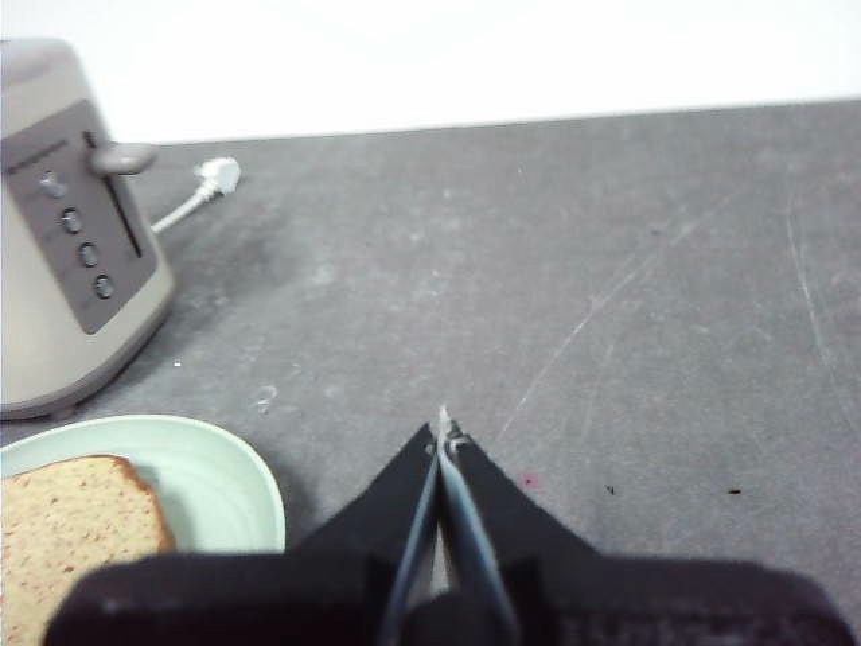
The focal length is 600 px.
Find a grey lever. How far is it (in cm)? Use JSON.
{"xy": [112, 158], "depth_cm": 34.2}
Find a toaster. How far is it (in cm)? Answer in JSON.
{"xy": [85, 279], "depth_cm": 34.2}
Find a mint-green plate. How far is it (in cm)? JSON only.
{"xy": [217, 490], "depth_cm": 29.5}
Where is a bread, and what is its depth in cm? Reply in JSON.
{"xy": [78, 514], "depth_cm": 27.0}
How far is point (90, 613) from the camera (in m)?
0.052
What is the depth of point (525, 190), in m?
0.567
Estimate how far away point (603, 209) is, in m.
0.517
